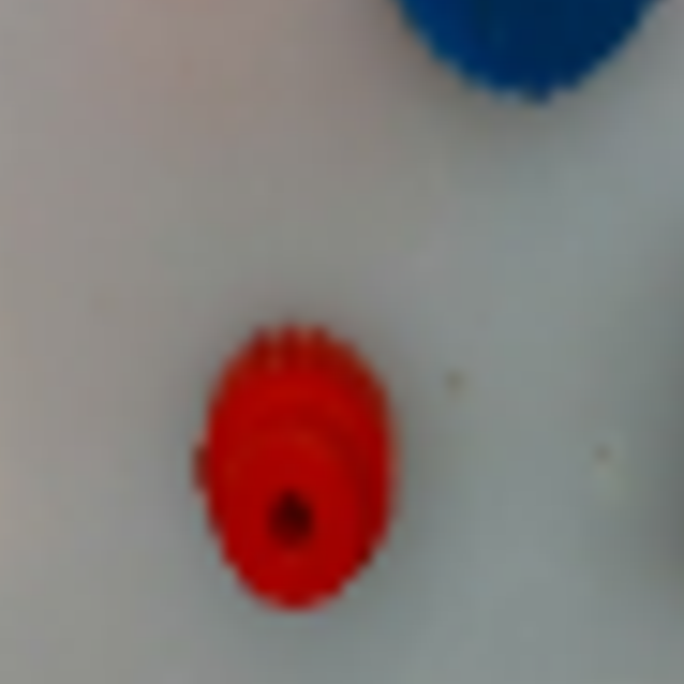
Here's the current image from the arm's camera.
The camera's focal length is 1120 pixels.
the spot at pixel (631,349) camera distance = 32.9 centimetres
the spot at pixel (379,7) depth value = 31.5 centimetres
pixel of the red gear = (289,468)
